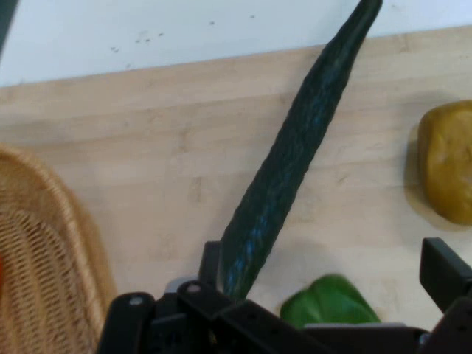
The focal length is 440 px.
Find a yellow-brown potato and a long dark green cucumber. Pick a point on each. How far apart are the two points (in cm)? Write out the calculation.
Yellow-brown potato: pixel (445, 133), depth ≈ 31.2 cm
Long dark green cucumber: pixel (251, 232), depth ≈ 32.9 cm
Offset in the image plane ≈ 15.1 cm
Depth offset = 32.9 - 31.2 = 1.7 cm
Straight-line distance = √(offset in the image plane² + depth offset²) = √(15.1² + 1.7²) = 15.2 cm
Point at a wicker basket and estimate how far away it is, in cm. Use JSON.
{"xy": [57, 289], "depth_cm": 37.8}
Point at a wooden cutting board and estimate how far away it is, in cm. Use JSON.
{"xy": [161, 149], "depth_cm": 41.9}
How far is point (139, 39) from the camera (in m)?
0.476
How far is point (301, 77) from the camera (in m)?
0.419
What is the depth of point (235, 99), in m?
0.423
